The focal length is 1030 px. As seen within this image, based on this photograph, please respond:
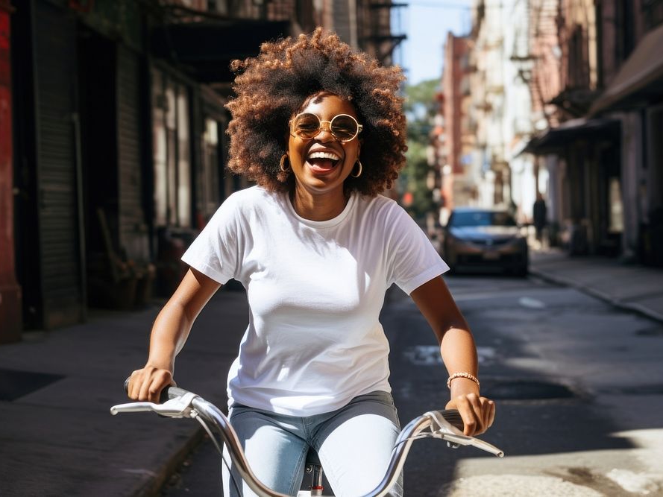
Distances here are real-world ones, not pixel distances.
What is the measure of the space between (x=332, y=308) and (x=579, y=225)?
99.0 feet

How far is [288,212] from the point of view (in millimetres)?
2942

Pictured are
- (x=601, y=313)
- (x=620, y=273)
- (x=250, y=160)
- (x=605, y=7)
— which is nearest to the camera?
(x=250, y=160)

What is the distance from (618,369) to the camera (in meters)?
9.24

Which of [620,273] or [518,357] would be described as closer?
[518,357]

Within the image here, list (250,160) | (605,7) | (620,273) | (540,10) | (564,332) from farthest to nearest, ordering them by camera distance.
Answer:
(540,10), (605,7), (620,273), (564,332), (250,160)

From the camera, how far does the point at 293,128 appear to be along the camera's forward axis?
2.95m

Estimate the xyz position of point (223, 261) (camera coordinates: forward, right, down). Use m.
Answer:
(2.87, -0.30, 0.04)

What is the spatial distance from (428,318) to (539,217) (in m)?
31.2

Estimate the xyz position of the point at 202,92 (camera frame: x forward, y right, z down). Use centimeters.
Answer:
(1959, -246, -298)

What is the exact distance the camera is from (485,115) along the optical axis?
73.1 metres

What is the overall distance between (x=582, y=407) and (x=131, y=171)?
8499 mm

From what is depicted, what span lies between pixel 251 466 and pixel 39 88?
856 cm

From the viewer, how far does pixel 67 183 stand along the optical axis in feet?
37.4

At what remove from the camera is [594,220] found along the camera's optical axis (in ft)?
106

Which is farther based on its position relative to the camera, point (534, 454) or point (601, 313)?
point (601, 313)

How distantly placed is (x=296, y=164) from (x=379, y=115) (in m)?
0.31

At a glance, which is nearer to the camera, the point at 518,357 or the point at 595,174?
the point at 518,357

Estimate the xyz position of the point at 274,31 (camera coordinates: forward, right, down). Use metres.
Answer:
(14.43, -0.79, -3.04)

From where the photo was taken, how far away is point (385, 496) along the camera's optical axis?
8.16 ft

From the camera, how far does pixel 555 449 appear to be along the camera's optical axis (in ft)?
20.4

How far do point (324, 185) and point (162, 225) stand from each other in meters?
13.2

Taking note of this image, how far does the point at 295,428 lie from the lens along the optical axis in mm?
2764
